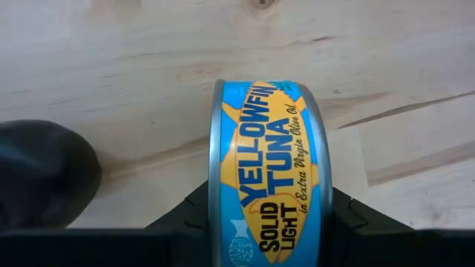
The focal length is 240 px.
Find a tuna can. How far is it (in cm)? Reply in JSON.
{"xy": [269, 178], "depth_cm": 6.4}
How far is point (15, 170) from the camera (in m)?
0.093
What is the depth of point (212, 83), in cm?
14.1
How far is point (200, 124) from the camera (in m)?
0.144
